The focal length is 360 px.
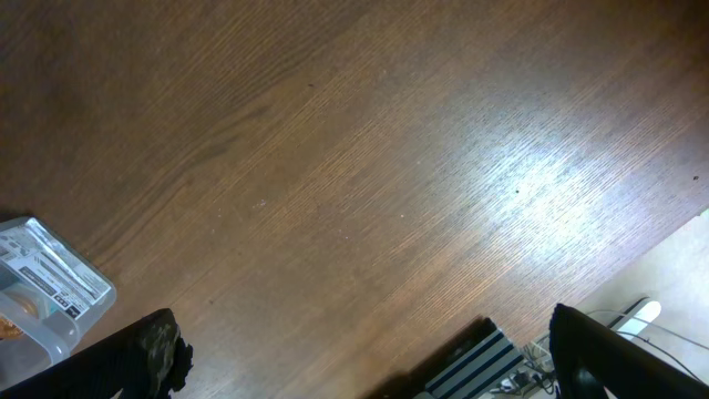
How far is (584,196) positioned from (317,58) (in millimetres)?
300

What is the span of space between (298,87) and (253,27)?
0.061 meters

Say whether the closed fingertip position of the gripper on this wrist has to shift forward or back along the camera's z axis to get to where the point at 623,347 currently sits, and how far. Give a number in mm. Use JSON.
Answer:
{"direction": "back", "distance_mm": 25}

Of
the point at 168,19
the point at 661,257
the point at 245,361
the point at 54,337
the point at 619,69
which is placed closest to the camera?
the point at 54,337

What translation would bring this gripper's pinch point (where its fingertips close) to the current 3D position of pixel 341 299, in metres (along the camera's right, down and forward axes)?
(-0.010, 0.072, 0.283)

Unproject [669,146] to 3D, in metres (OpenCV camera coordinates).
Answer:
(0.321, -0.052, 0.359)

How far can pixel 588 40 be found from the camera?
0.327 metres

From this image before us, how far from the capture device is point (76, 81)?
0.995 feet

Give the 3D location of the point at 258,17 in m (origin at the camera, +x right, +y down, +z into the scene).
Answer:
(-0.078, -0.153, 0.301)

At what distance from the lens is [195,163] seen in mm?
329

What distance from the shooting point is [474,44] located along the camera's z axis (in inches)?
12.62

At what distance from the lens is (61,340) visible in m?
0.266

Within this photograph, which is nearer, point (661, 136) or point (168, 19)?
point (168, 19)

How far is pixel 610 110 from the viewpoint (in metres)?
0.345

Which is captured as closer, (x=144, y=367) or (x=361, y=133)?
(x=144, y=367)

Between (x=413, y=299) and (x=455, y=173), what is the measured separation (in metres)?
0.141

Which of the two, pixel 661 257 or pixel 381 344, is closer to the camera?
pixel 381 344

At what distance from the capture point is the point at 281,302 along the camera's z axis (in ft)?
1.224

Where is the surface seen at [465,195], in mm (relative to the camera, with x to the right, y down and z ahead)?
(114, -3, 358)

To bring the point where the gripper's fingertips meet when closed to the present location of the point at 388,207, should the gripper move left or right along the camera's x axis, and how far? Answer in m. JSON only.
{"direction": "right", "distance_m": 0.037}

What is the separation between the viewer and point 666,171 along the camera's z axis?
36.6 cm

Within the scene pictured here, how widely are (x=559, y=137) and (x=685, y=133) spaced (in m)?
0.131

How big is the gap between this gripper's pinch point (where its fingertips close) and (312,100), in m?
0.261

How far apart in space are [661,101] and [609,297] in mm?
1343

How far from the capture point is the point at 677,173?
367 mm

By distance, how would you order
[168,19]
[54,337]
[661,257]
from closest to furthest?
1. [54,337]
2. [168,19]
3. [661,257]

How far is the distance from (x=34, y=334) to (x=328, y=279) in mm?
234
